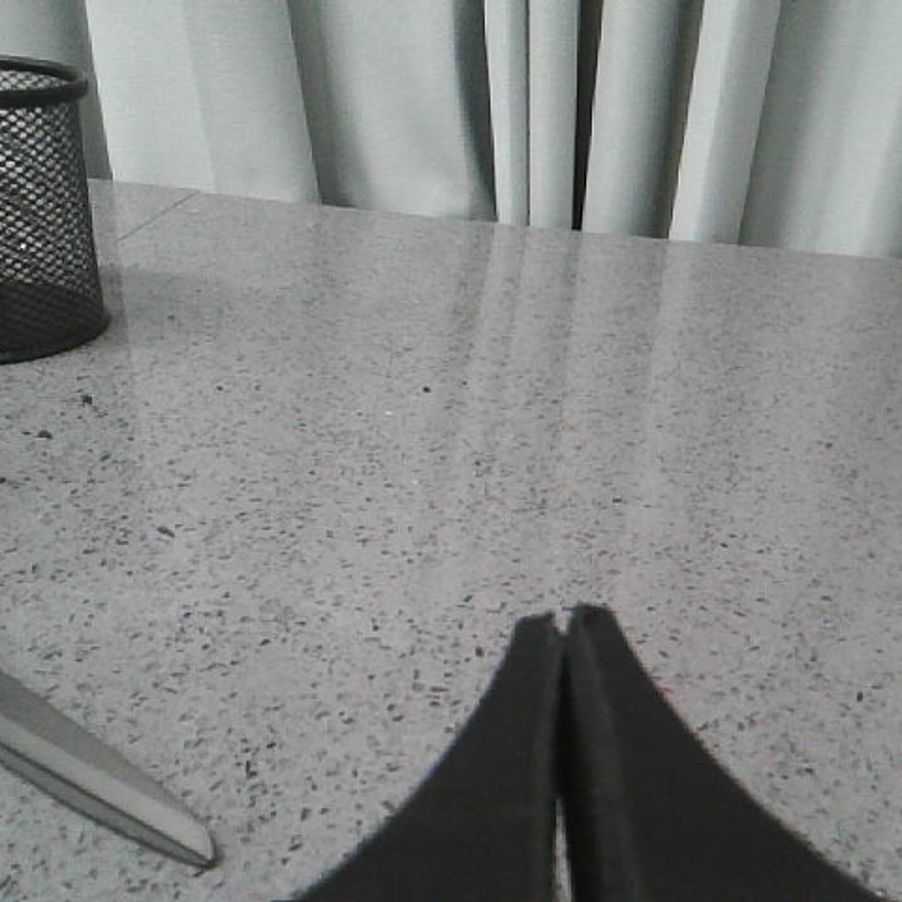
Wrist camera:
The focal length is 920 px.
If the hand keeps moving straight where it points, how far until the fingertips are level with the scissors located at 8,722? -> about 61 mm
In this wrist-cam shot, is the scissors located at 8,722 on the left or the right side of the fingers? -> left
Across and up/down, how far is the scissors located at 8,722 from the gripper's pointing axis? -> left by 116 mm, then down by 53 mm
